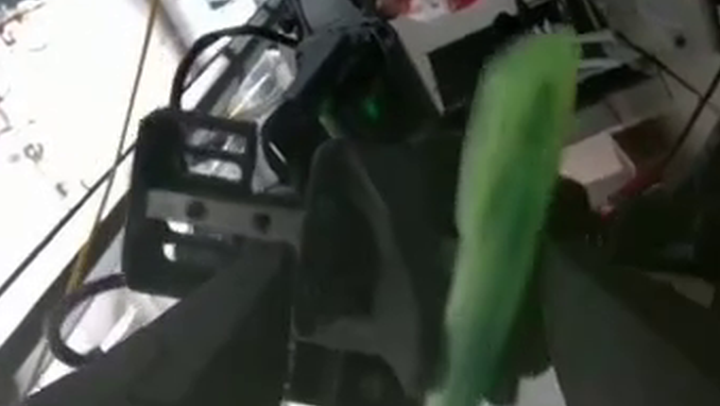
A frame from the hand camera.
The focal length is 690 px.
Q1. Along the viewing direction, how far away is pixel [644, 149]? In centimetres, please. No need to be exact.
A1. Around 580 cm.

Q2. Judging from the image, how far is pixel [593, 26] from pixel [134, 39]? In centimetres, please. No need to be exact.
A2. Approximately 312 cm.

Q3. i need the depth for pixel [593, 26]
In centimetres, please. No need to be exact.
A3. 480 cm, roughly.

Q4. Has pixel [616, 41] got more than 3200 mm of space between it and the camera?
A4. Yes

